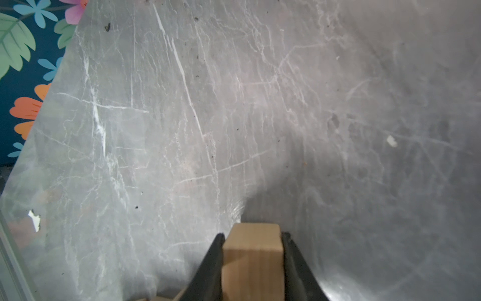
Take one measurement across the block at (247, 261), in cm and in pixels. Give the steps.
Actual size ≈ 2.7 cm
Edge pixels: (223, 261), (283, 261)
Size in pixels = 283 − 223 = 60 px
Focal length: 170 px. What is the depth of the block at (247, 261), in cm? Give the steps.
Distance from the camera = focal length × actual size ÷ size in pixels = 170 × 2.7 ÷ 60 = 7.7 cm
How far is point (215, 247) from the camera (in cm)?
7.8
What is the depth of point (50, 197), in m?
0.171
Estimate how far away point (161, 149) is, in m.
0.133
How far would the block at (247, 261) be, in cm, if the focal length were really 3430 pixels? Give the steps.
Distance from the camera = focal length × actual size ÷ size in pixels = 3430 × 2.7 ÷ 60 = 154.3 cm
